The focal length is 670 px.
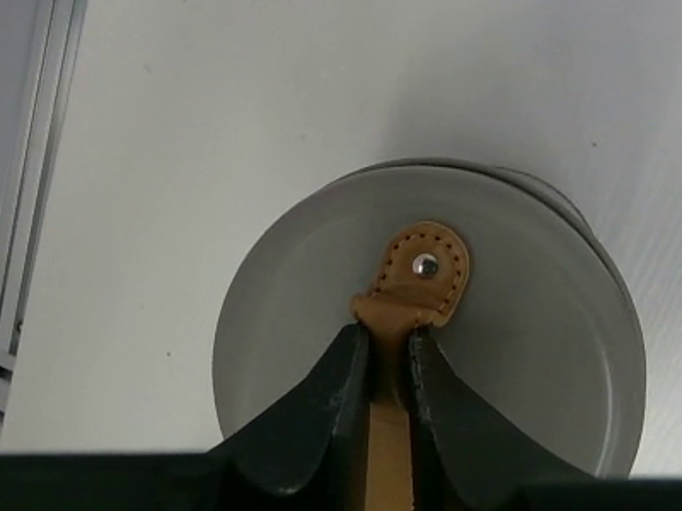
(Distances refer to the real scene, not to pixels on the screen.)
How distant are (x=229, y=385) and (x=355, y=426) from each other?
75 millimetres

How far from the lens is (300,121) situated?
0.327 metres

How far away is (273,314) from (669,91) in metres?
0.208

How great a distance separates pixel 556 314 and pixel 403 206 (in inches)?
1.63

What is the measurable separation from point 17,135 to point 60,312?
4.40 inches

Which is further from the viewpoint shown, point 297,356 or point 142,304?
point 142,304

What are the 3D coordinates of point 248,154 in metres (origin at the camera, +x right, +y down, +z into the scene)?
(-0.046, -0.051, 0.338)

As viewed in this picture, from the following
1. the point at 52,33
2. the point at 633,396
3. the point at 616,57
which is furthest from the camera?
the point at 52,33

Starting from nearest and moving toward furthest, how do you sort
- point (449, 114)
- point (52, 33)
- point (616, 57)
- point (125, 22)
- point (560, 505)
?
point (560, 505) < point (616, 57) < point (449, 114) < point (125, 22) < point (52, 33)

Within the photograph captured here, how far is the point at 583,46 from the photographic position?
28.0 cm

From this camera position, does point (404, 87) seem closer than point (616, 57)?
No

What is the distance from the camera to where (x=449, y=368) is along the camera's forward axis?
0.371ft

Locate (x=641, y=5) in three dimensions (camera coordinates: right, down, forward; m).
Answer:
(0.126, -0.105, 0.271)

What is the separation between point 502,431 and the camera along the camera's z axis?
3.38 inches

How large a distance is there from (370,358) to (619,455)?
61mm

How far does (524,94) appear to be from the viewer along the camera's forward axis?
29.1cm

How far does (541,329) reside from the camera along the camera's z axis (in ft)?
0.477

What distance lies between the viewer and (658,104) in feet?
0.898

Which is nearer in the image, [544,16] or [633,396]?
[633,396]

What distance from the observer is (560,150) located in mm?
290

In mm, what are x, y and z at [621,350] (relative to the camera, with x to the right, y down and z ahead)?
(62, 21, 142)

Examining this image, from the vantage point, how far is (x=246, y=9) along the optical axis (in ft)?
1.077

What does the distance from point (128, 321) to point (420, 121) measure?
19.5cm
